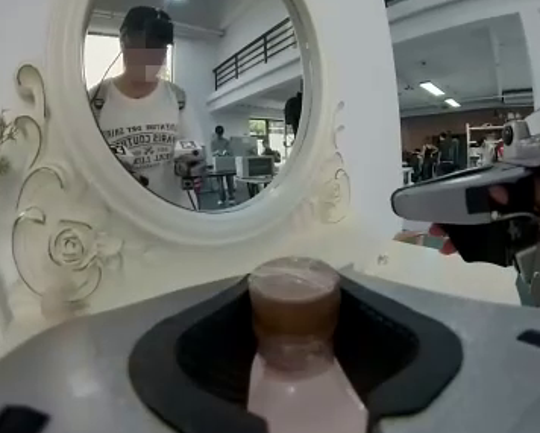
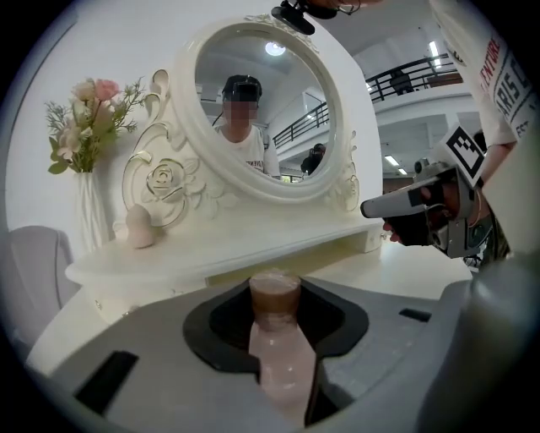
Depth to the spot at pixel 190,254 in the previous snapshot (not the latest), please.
364 mm
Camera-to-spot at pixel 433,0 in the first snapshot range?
1504 mm
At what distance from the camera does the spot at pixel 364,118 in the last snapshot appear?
477 mm
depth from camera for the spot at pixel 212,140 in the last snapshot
192 mm
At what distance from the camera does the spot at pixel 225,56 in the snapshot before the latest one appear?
366 mm
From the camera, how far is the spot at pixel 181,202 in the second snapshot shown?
190 mm
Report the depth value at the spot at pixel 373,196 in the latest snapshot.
566 mm
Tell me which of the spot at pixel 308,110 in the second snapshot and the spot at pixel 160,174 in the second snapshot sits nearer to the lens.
the spot at pixel 160,174 in the second snapshot
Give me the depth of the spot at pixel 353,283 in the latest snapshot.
208 mm
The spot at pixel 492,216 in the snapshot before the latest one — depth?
119 mm
